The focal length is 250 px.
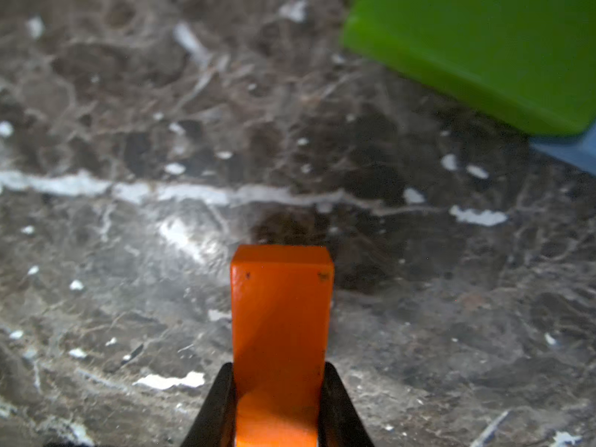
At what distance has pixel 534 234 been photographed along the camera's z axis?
8.9 cm

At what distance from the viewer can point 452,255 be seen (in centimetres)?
9.0

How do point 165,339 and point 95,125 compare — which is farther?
point 165,339

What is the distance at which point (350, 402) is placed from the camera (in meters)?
0.07

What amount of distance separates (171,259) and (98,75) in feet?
0.18

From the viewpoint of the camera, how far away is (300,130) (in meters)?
0.07

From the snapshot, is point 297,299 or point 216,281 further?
point 216,281

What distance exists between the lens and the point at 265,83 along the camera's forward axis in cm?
7.1

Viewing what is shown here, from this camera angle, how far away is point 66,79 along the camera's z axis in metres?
0.07

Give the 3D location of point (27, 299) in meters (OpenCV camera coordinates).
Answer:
(-0.108, 0.028, 0.090)

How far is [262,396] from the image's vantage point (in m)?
0.08

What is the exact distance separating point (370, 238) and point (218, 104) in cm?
6.2

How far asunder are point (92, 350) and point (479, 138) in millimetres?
160

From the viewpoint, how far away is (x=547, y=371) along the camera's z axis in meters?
0.11

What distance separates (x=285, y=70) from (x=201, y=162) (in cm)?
3.5

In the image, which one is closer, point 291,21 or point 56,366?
point 291,21

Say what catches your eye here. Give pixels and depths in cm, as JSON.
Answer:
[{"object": "orange block", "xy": [281, 329], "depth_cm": 7.2}]

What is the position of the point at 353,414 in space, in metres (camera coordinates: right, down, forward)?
(0.015, 0.048, 0.068)
